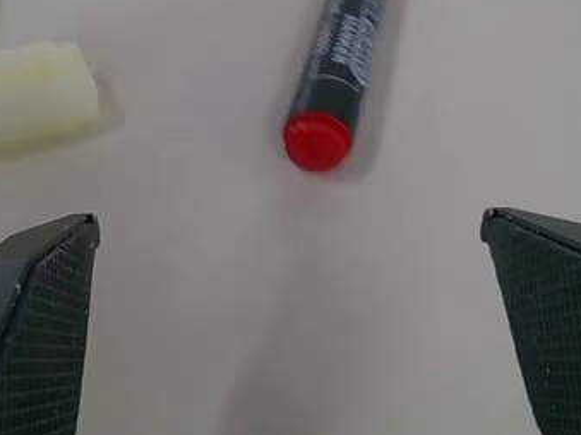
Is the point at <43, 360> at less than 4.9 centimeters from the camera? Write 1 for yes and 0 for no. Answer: 0
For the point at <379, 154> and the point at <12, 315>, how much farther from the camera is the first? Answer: By about 12.1 centimeters.
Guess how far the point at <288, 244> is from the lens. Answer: Somewhere near 16.1 centimeters.
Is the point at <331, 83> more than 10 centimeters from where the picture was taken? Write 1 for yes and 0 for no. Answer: 1
